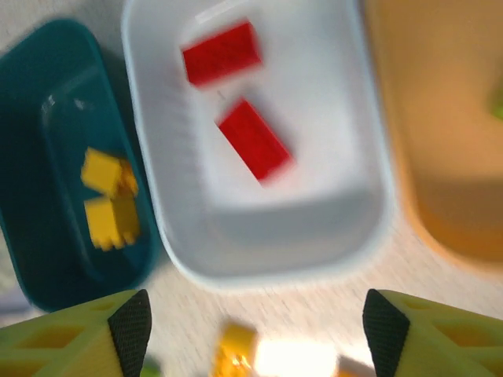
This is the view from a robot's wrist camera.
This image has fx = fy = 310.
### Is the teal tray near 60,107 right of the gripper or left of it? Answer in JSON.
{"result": "left"}

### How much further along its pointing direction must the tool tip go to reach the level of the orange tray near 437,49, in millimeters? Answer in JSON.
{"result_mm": 172}

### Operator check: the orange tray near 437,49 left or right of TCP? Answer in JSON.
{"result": "right"}

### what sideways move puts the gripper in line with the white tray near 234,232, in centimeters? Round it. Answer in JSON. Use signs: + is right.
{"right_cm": -2}

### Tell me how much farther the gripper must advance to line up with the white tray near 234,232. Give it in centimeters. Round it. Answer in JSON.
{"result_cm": 16}

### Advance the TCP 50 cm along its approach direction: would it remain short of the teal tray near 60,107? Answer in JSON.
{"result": false}

